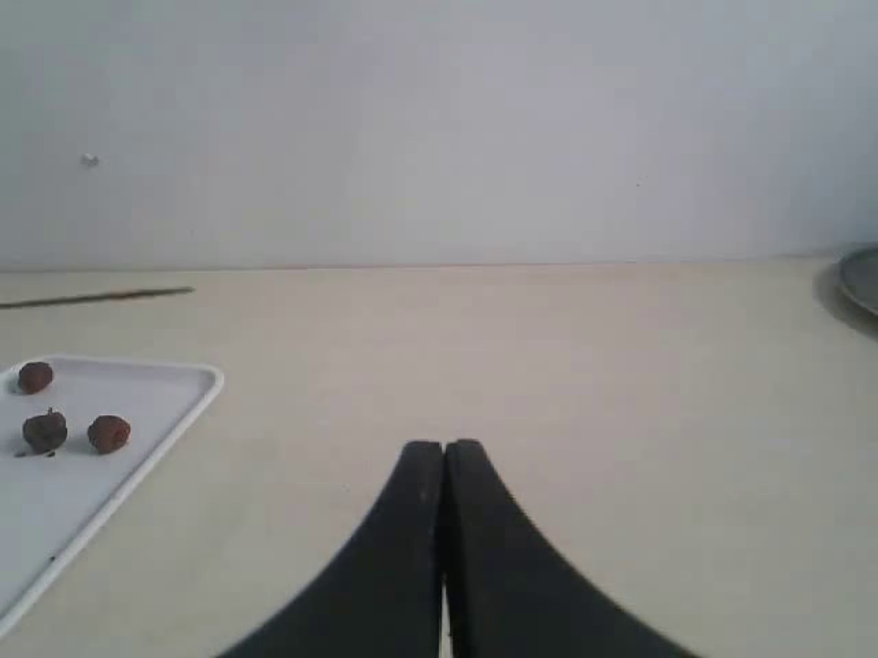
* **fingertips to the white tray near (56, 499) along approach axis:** 25.3 centimeters
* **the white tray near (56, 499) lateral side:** left
